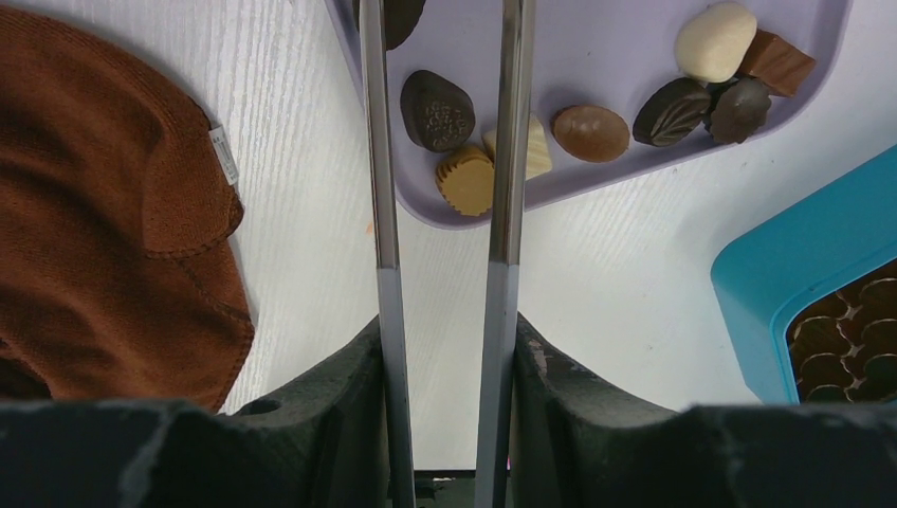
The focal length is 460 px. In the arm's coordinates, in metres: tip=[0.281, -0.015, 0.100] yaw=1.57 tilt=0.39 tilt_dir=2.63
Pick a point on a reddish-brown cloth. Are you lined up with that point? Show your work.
Reddish-brown cloth: pixel (126, 325)
Going straight down, the gripper lands at: (418, 212)
Error right in the picture: about -0.132 m
Error up in the picture: about -0.034 m
Picture right, in the arm's axes = (cos(yaw), sin(yaw)) = (cos(1.57), sin(1.57)) = (0.001, 1.000)
Picture up, in the arm's axes = (-sin(yaw), cos(yaw)) = (-1.000, 0.001)
Move = error right * picture right + error up * picture up = -0.132 * (0.001, 1.000) + (-0.034) * (-1.000, 0.001) = (0.034, -0.132) m
Goal = tip + move = (0.281, -0.015) + (0.034, -0.132) = (0.315, -0.147) m
Distance to move = sqrt(0.034^2 + (-0.132)^2) = 0.136 m
Lined up (within 0.02 m)? 0.136 >= 0.02, so no
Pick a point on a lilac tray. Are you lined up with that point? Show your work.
Lilac tray: pixel (602, 58)
Going straight down, the gripper lands at: (418, 212)
Error right in the picture: about 0.087 m
Error up in the picture: about 0.062 m
Picture right, in the arm's axes = (cos(yaw), sin(yaw)) = (cos(1.57), sin(1.57)) = (0.001, 1.000)
Picture up, in the arm's axes = (-sin(yaw), cos(yaw)) = (-1.000, 0.001)
Move = error right * picture right + error up * picture up = 0.087 * (0.001, 1.000) + 0.062 * (-1.000, 0.001) = (-0.062, 0.087) m
Goal = tip + move = (0.281, -0.015) + (-0.062, 0.087) = (0.219, 0.072) m
Distance to move = sqrt((-0.062)^2 + 0.087^2) = 0.107 m
Lined up (within 0.02 m)? 0.107 >= 0.02, so no
